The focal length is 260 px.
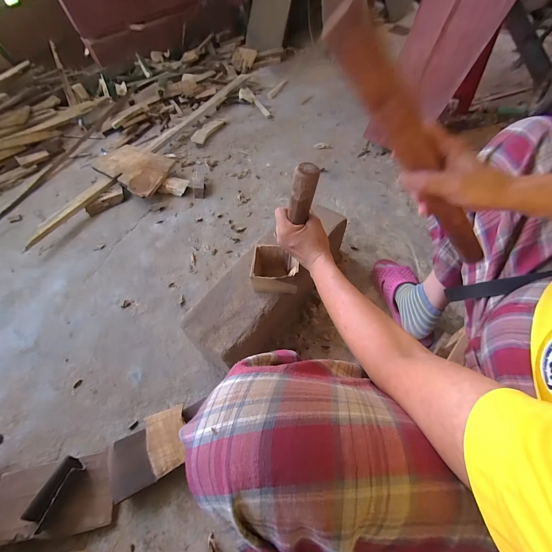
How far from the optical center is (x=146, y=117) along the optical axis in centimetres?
139.9

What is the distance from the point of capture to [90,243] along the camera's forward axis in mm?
896

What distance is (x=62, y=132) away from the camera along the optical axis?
4.785 ft

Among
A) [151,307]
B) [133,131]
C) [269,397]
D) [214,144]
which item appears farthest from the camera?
[133,131]

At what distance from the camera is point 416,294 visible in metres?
0.589

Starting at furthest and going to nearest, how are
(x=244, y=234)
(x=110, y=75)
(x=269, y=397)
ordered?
(x=110, y=75) > (x=244, y=234) > (x=269, y=397)

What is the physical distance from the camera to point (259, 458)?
14.9 cm

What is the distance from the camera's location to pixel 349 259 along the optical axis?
2.592ft

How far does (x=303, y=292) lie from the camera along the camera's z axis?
0.676 m

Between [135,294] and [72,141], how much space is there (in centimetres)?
129.1

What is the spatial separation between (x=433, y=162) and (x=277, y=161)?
890 mm

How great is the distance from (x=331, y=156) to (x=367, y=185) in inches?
9.43

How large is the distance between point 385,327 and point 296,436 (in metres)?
0.188

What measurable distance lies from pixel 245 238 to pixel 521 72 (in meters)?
1.889

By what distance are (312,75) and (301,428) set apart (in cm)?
191.2

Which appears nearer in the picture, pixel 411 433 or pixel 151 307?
pixel 411 433

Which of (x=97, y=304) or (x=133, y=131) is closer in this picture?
(x=97, y=304)

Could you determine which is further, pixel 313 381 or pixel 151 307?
pixel 151 307

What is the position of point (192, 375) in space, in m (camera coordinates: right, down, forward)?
(-0.199, 0.237, 0.629)

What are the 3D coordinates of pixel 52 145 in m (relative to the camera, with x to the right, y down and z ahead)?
(-1.177, -0.686, 1.388)

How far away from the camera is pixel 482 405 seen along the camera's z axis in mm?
171

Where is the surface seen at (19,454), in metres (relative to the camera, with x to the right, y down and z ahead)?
(-0.549, 0.381, 0.563)

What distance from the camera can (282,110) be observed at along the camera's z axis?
1334mm
